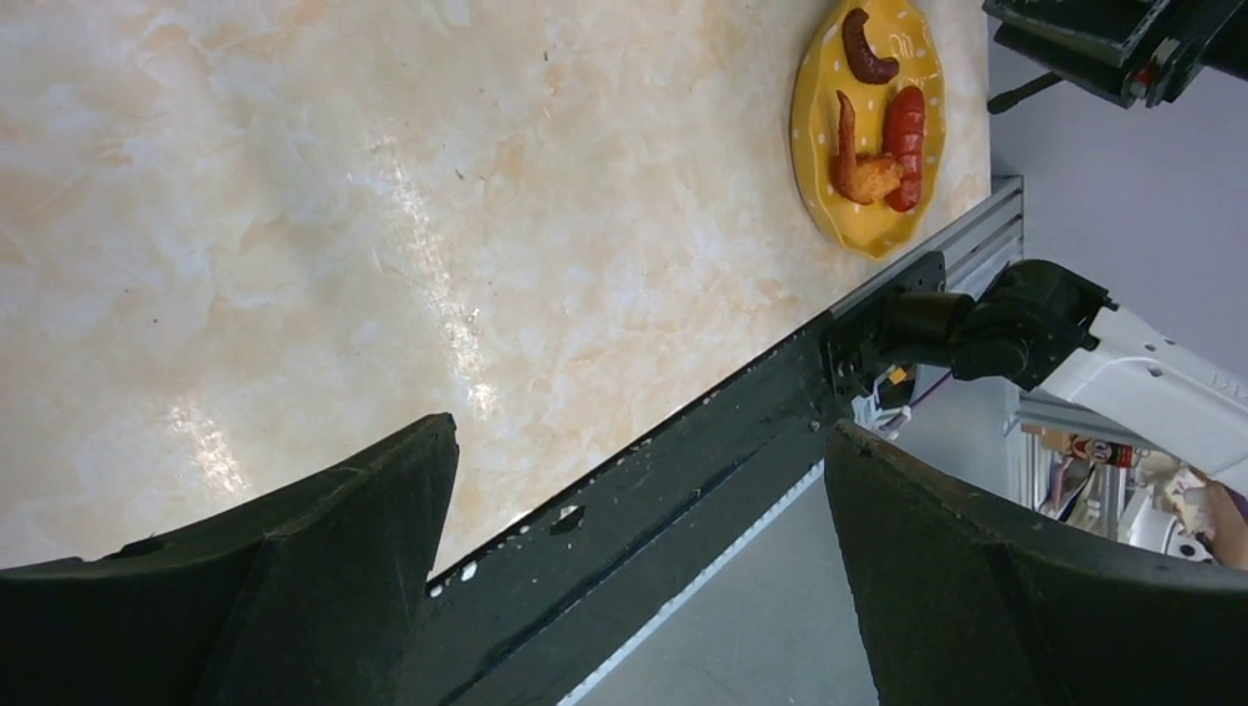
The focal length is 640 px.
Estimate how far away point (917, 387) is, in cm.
61.9
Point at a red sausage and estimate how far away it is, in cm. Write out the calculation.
Position in the image: (907, 109)
Endpoints: (900, 211), (906, 87)
Apparent size = sqrt((906 - 900)^2 + (211 - 87)^2) = 124 px
Physical size ≈ 9.3 cm
Depth = focal length * physical size / apparent size = 640 * 9.3 / 124 = 48.0 cm
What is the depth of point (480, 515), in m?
0.327
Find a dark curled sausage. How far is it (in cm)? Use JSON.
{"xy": [873, 69], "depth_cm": 45.6}
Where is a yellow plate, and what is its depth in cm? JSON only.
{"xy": [873, 228], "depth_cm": 50.8}
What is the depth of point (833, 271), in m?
0.503
